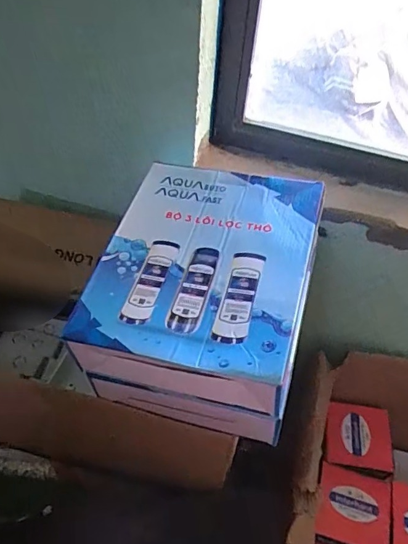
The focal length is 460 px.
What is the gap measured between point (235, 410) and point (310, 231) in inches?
8.26

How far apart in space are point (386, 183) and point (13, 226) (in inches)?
22.53

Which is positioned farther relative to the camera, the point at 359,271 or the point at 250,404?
the point at 359,271

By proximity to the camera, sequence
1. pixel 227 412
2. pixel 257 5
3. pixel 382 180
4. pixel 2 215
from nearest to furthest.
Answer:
pixel 227 412 → pixel 257 5 → pixel 382 180 → pixel 2 215

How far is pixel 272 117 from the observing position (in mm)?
687

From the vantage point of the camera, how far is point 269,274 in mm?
480

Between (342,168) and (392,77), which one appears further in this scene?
(392,77)

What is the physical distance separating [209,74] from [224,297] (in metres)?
0.322

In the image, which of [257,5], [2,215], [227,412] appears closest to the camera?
[227,412]

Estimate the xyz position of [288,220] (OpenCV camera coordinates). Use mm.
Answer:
(96, -58, 524)

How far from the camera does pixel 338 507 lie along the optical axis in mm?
744

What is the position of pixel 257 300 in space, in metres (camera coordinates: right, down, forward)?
(0.054, 0.029, 0.461)

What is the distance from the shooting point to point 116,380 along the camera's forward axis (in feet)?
1.644

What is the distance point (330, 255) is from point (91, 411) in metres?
0.400

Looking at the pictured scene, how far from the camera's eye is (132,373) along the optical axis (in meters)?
0.481

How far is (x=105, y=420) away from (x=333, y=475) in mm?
438

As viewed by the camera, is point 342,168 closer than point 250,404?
No

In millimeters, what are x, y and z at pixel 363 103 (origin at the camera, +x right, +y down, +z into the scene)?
(761, -801, 2228)

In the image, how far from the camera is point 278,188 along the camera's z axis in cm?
55.8

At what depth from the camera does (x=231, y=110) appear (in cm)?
68.1

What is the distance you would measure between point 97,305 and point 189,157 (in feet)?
0.835

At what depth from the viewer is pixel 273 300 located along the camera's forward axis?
457mm

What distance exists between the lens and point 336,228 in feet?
2.124
